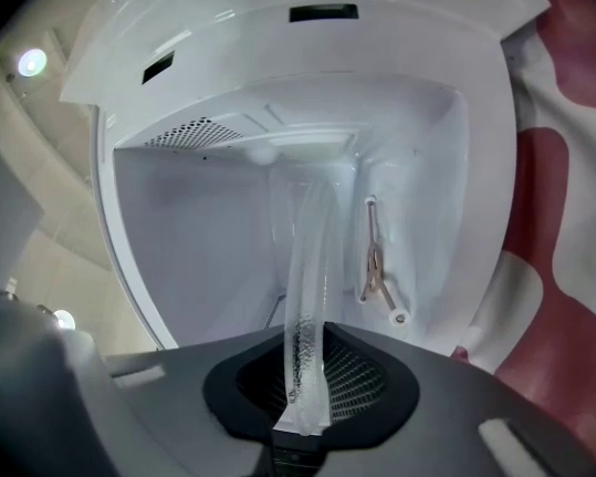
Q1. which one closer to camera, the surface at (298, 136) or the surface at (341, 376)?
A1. The surface at (341, 376)

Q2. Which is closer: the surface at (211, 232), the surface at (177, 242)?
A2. The surface at (177, 242)

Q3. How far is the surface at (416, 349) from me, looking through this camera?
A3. 2.4 inches

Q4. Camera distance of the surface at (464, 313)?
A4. 2.3 inches

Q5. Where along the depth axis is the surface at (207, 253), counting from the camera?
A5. 6.4 inches

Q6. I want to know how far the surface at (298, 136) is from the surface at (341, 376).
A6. 6.2 inches

